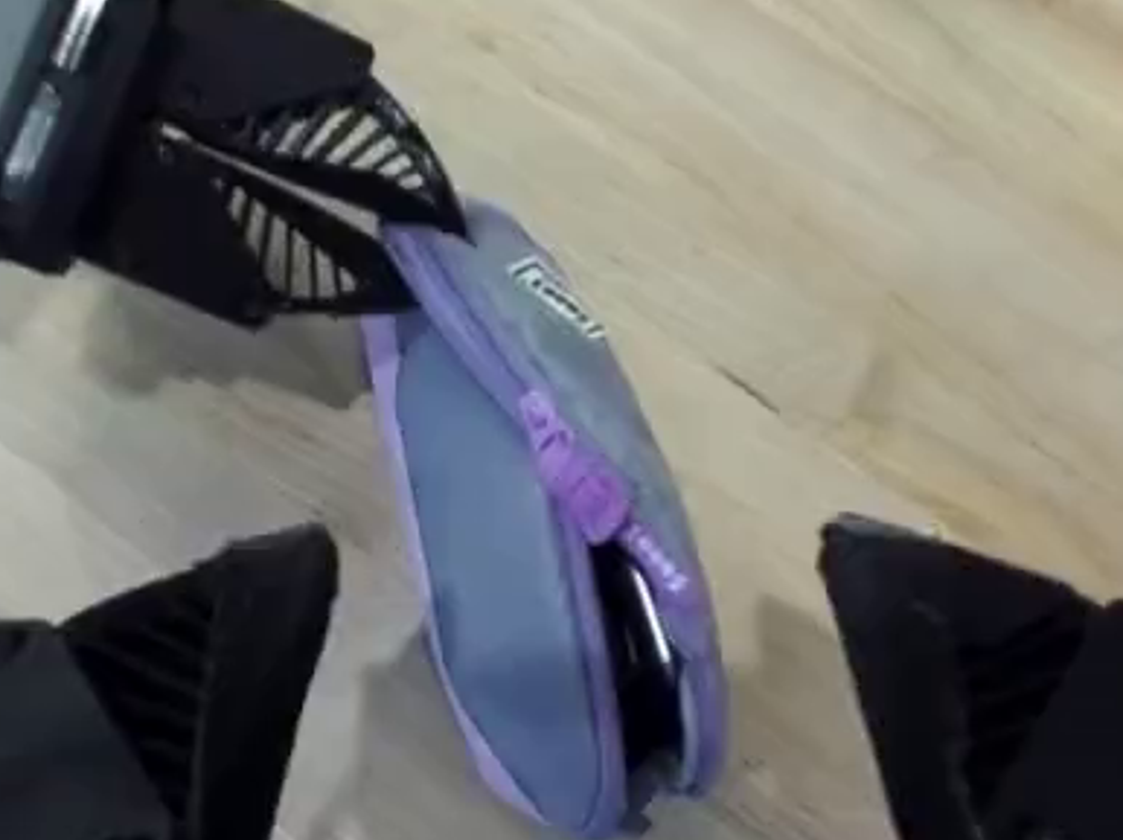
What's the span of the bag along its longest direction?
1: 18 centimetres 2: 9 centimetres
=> 1
